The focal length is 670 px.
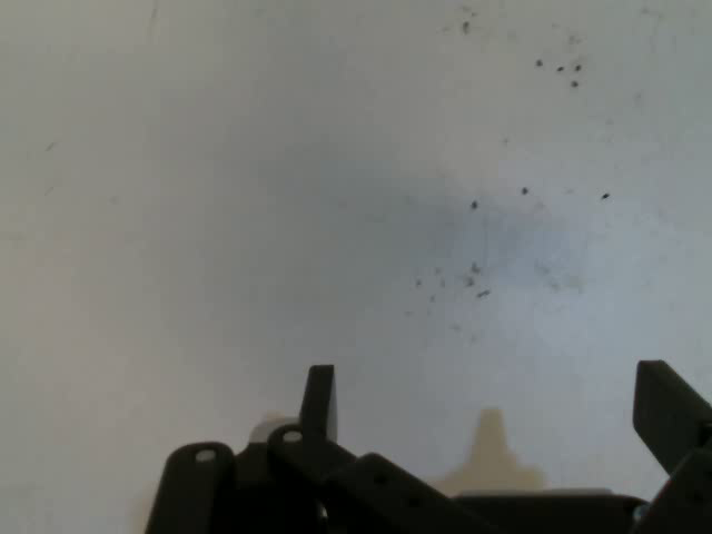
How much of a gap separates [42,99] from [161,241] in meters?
0.092

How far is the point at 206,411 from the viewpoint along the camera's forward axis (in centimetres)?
30.0

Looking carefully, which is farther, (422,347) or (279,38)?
(279,38)

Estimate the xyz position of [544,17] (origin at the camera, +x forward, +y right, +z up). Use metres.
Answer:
(0.315, 0.087, 0.116)

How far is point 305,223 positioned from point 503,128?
0.100m

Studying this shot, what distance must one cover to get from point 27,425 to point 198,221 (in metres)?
0.119

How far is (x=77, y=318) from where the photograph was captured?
1.016ft

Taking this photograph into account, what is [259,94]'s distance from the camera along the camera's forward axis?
32.0 centimetres

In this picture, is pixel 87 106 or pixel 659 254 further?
pixel 87 106

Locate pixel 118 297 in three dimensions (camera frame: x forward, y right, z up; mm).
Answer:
(310, -109, -14)

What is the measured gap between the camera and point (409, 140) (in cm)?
31.1

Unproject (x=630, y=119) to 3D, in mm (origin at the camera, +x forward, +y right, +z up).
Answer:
(305, 123, 66)

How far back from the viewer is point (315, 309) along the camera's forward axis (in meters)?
0.303

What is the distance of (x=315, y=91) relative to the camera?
0.318 m

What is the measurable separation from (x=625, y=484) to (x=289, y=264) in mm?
172

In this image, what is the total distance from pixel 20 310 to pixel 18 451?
0.063m

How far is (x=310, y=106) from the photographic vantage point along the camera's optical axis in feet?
1.040

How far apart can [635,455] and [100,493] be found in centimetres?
23.1

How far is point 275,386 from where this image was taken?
300 mm

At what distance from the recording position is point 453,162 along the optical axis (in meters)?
0.308

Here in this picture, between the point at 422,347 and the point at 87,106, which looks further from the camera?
the point at 87,106
